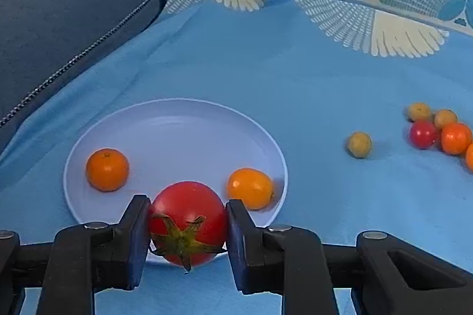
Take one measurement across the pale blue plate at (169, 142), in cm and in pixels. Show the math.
Physical size: about 19.6 cm
Edges: (66, 160), (285, 163)
Size in the image = sqrt((285 - 66)^2 + (163 - 160)^2) = 219 px
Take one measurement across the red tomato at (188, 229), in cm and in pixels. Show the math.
Physical size: about 2.5 cm
Edges: (180, 182), (195, 265)
Size in the image = sqrt((195 - 180)^2 + (265 - 182)^2) = 84 px
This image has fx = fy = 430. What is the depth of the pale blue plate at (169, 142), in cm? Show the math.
Depth = focal length * physical size / size in the image = 430 * 19.6 / 219 = 38.5 cm
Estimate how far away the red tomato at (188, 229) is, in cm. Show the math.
Depth = focal length * physical size / size in the image = 430 * 2.5 / 84 = 12.8 cm
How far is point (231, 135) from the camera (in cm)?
42.1
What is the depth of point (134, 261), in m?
0.10
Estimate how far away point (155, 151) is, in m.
0.41
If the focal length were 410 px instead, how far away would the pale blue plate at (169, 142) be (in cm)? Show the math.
Depth = focal length * physical size / size in the image = 410 * 19.6 / 219 = 36.7 cm
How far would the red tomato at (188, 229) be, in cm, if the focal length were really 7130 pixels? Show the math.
Depth = focal length * physical size / size in the image = 7130 * 2.5 / 84 = 212.2 cm
